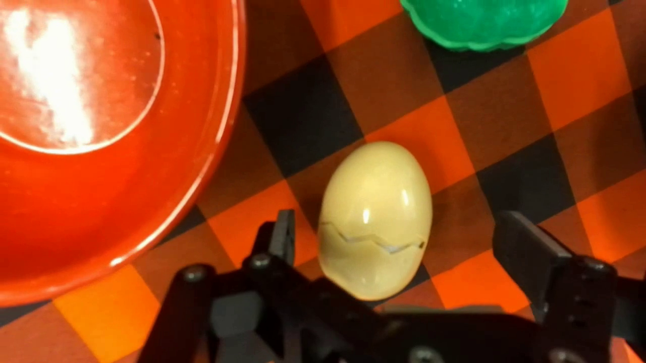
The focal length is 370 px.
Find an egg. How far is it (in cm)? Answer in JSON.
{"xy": [375, 218], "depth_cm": 14.1}
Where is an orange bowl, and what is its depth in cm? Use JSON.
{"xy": [133, 59], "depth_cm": 15.1}
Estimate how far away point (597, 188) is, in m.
0.182
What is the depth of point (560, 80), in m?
0.168
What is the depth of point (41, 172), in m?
0.153
